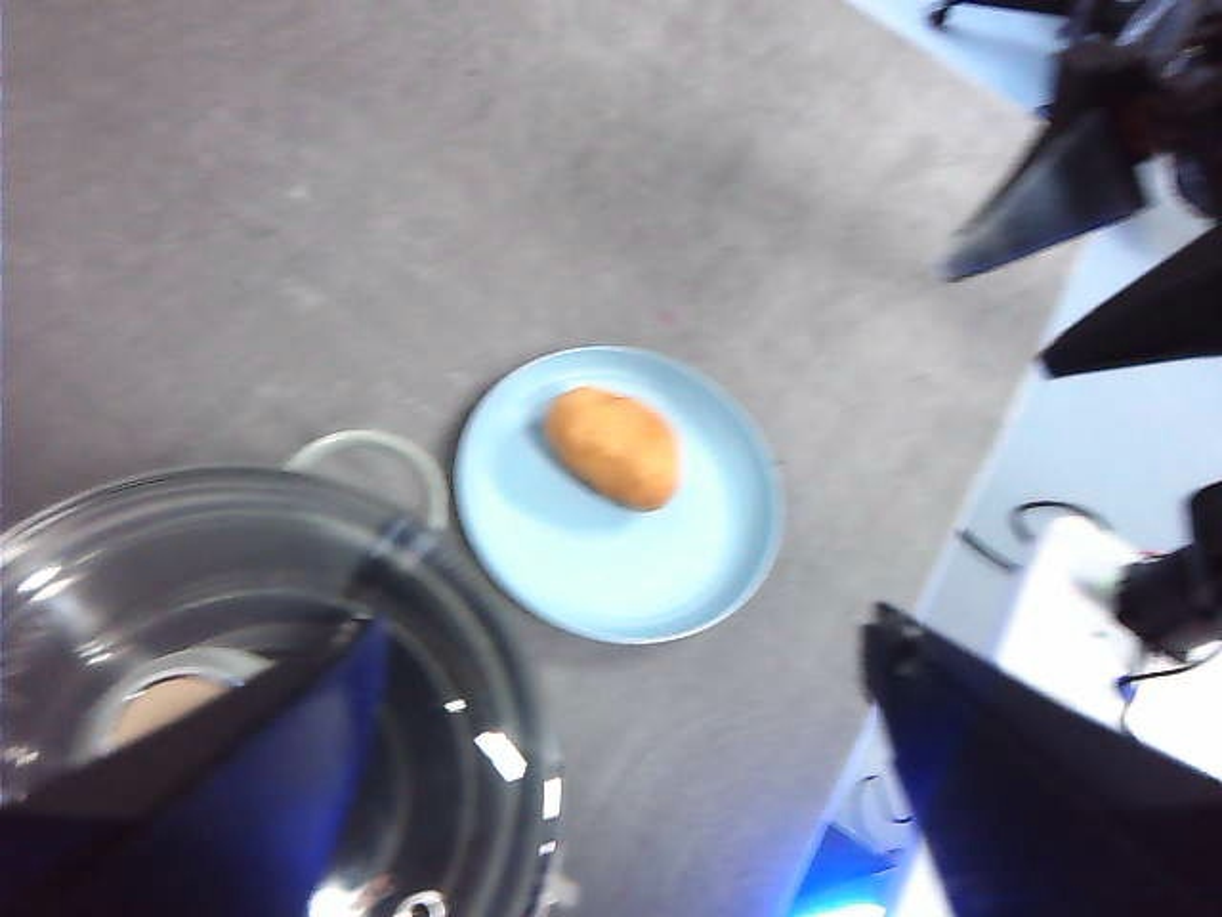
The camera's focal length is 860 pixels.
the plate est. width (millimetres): 201
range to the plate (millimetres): 523
